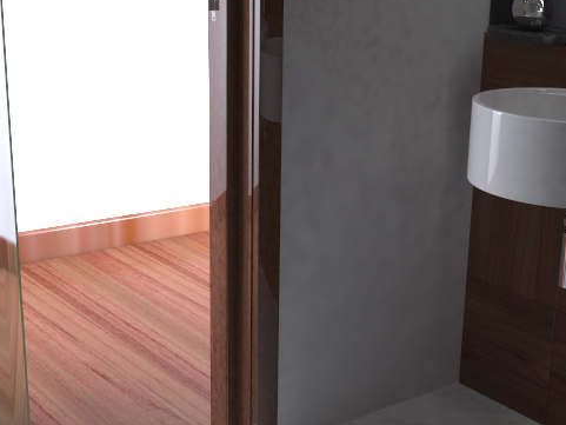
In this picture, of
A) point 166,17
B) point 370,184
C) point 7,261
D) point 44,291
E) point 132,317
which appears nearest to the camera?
point 7,261

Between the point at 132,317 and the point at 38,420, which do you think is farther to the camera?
the point at 132,317

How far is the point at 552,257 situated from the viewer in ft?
8.13

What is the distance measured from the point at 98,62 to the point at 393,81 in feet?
5.23

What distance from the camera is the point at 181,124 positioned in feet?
13.1

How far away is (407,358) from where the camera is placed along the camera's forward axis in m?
2.68

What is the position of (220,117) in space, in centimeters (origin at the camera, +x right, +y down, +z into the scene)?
(-13, -21, 230)

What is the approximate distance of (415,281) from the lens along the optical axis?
2.63 metres

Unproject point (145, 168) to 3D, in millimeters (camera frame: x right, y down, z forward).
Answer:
(-503, -159, 3936)

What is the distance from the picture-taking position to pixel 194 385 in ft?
9.18

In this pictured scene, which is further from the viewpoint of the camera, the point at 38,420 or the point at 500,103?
the point at 38,420

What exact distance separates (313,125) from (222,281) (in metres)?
0.41

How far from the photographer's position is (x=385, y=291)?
2.58m

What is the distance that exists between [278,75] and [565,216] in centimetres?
69

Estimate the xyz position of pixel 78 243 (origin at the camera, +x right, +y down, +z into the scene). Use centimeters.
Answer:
(-72, 11, 382)

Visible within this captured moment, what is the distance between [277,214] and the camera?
7.62 ft

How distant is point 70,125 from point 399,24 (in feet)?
5.48

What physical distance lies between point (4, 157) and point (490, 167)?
1.14m

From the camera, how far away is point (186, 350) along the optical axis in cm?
302

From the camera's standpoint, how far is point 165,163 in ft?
13.1

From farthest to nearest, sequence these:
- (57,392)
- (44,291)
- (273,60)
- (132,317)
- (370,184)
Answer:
(44,291) > (132,317) > (57,392) > (370,184) > (273,60)

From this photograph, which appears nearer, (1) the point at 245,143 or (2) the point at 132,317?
(1) the point at 245,143

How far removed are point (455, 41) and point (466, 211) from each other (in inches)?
17.5
